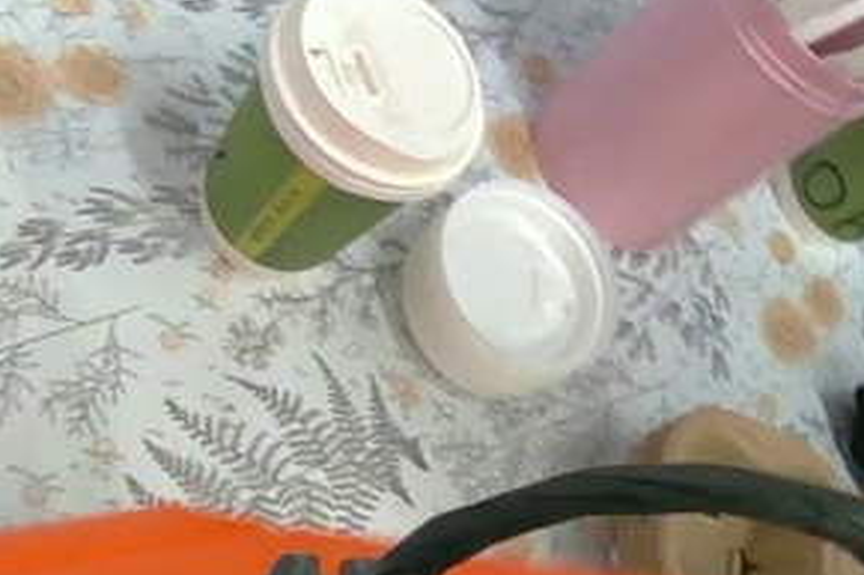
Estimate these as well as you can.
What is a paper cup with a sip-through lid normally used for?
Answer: It is normally used for drinking hot drinks such as coffee or tea.
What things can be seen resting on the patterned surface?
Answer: Lidded green cup, small white tub, pink container, part of another green item, tan object
Would a 0.18 m slot accommodate the cup @ (510, 281) widthwise? (Y/N)
Answer: Y
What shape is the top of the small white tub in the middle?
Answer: The top of the small white tub is round.
